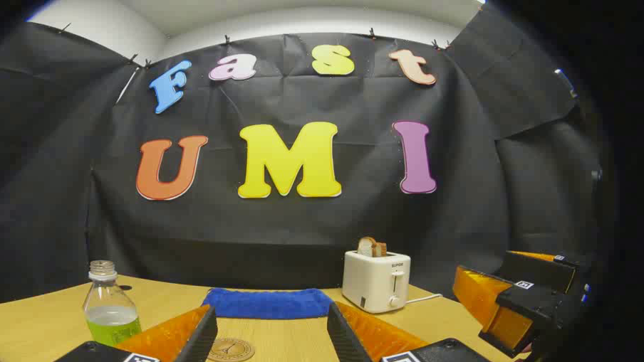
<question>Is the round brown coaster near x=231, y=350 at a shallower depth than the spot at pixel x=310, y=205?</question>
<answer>Yes</answer>
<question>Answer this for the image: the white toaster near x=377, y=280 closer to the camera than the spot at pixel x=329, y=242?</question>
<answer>Yes</answer>
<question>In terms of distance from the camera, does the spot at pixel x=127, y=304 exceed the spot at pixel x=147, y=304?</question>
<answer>No</answer>
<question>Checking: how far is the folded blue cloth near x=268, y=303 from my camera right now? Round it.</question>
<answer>45 cm</answer>
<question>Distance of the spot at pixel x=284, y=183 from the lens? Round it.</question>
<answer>70 cm</answer>
